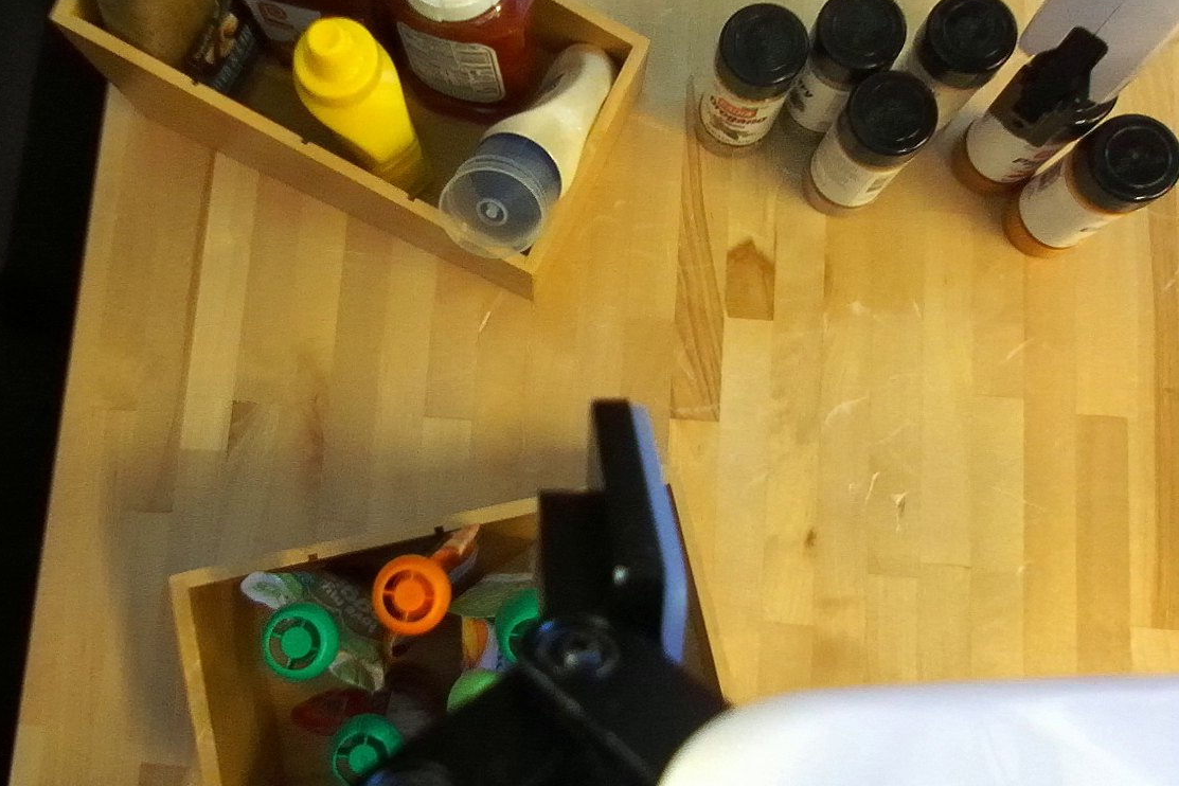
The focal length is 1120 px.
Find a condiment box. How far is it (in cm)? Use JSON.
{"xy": [280, 148], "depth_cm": 59.2}
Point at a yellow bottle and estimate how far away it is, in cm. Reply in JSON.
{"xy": [350, 88], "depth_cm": 52.3}
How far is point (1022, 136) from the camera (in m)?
0.562
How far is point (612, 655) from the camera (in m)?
0.105
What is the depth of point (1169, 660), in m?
0.597
